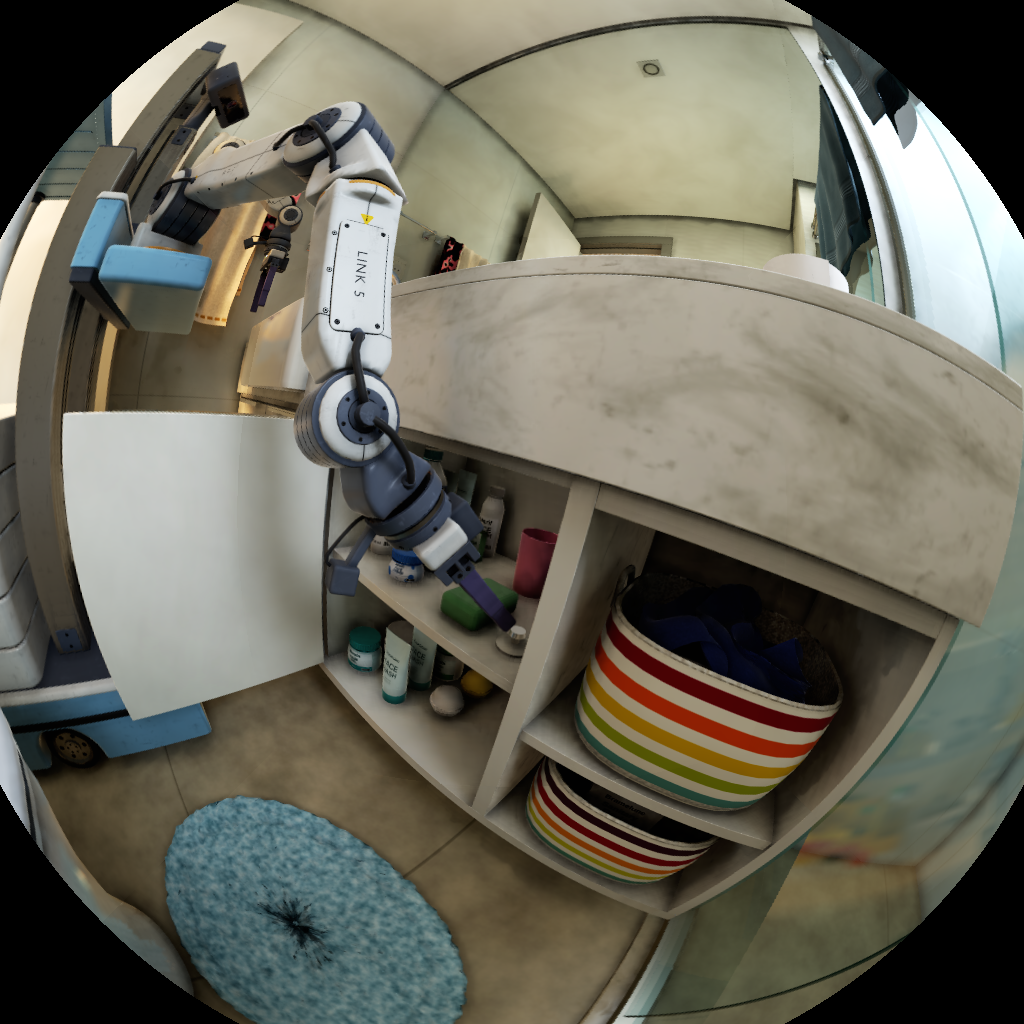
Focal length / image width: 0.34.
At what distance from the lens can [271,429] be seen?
38.6cm

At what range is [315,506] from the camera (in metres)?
0.484

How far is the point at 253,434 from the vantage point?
366 mm

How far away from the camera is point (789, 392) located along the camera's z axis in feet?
0.513

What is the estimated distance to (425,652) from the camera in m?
0.569

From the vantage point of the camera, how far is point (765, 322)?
0.158 meters

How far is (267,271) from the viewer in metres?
0.578

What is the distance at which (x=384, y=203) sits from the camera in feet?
0.604

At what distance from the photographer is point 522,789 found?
0.415 meters

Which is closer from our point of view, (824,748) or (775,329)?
(775,329)

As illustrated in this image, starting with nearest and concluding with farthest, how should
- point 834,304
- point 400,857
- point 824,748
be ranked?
1. point 834,304
2. point 824,748
3. point 400,857

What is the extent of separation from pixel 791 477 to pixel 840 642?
11.38 inches

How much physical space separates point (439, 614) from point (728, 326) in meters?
0.443

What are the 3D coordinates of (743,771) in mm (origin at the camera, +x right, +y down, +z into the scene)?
(191, 214, 186)

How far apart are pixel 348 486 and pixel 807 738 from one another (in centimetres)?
42.0

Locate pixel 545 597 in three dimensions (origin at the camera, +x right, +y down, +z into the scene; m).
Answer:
(0.028, 0.071, 0.283)

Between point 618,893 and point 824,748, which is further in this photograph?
point 618,893

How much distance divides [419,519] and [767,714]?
1.007ft

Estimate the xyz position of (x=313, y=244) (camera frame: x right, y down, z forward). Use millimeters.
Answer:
(-154, -207, 183)

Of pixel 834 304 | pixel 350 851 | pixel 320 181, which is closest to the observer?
pixel 834 304

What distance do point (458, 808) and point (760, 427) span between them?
29.02 inches

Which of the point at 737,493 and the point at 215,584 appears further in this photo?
the point at 215,584

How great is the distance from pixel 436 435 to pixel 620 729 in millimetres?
336
